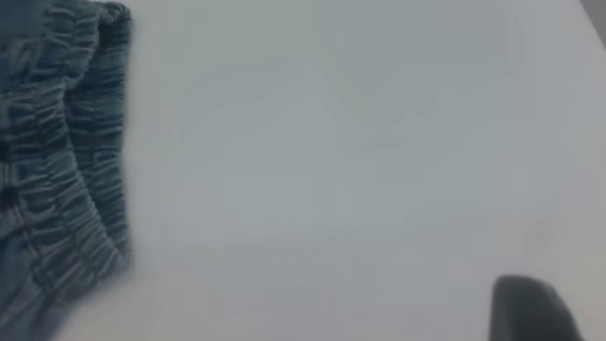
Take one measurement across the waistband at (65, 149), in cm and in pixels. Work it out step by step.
True size ≈ 7.1 cm
Opposite edges: (7, 149), (119, 150)
Size in pixels = √((119 − 7)² + (150 − 149)²) = 112 px
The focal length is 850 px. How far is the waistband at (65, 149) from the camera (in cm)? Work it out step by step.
Distance = focal length × true size ÷ size in pixels = 850 × 7.1 ÷ 112 = 53.9 cm
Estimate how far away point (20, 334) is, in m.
0.46
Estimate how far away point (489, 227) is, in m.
0.49
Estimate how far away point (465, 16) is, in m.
0.60
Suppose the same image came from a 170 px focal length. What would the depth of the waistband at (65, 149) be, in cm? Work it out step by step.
Distance = focal length × true size ÷ size in pixels = 170 × 7.1 ÷ 112 = 10.8 cm
